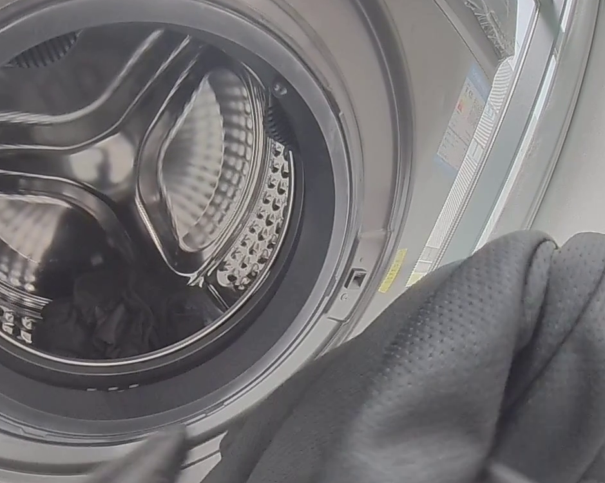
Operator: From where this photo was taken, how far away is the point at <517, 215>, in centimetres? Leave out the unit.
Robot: 183.6
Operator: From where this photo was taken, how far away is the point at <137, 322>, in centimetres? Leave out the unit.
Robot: 35.1
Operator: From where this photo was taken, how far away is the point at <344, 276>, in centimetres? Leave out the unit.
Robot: 31.9
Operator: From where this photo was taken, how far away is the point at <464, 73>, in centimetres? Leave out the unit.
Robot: 28.6
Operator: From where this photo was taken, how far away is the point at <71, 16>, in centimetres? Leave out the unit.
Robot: 11.1
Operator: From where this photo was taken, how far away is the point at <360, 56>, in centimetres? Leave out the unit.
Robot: 21.8
